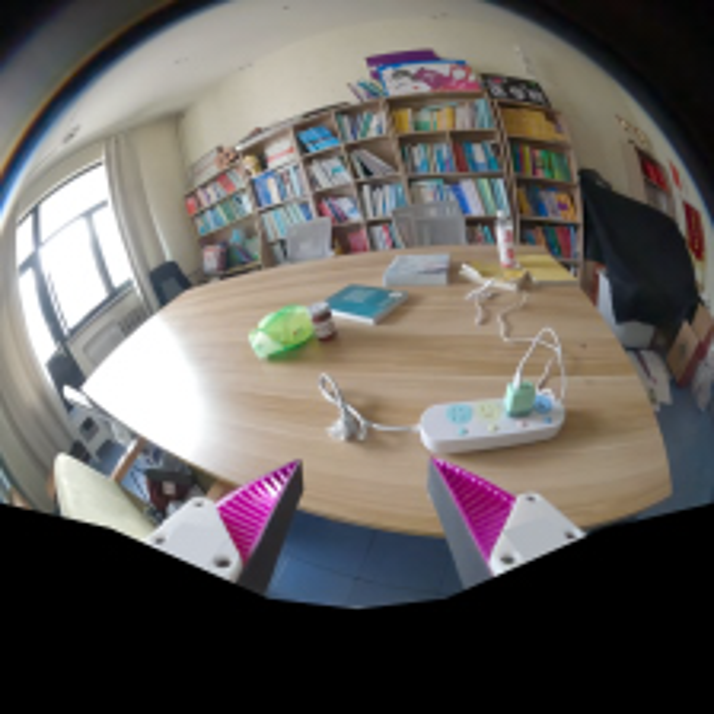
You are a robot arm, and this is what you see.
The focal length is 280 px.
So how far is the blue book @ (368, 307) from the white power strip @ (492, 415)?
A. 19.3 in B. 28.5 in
A
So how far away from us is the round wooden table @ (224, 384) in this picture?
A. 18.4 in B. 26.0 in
B
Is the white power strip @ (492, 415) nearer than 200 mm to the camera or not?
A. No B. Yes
A
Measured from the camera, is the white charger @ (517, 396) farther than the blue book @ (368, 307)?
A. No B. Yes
A
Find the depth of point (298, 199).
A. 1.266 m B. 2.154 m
B
